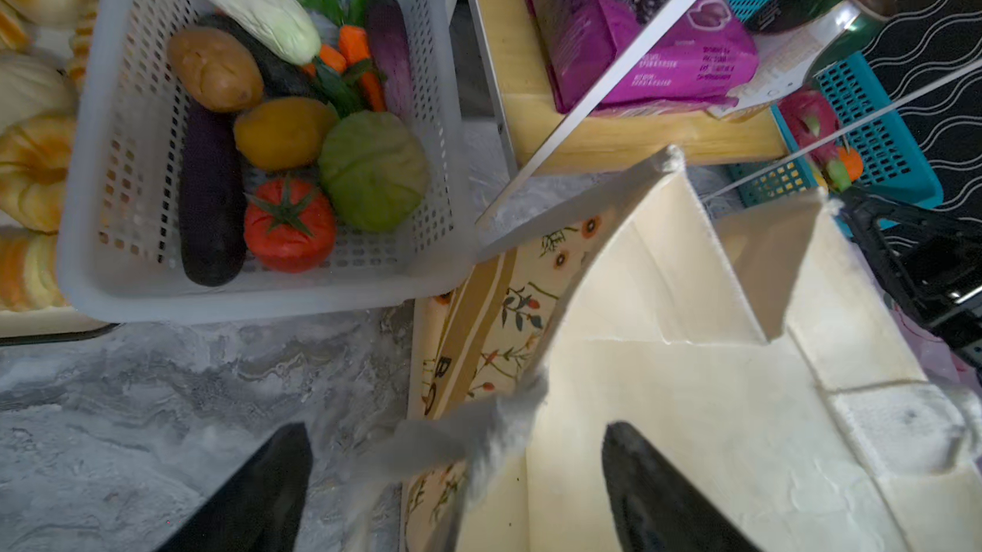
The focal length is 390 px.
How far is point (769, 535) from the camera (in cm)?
19.5
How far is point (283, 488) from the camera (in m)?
0.083
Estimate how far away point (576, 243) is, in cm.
17.0
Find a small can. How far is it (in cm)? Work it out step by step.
Location: (832, 9)
Edge pixels: (770, 0), (821, 71)
Apparent size = √((821 - 770)² + (71 - 0)²) = 87 px
Physical size ≈ 6.1 cm
Depth = focal length × physical size / apparent size = 390 × 6.1 / 87 = 27.3 cm
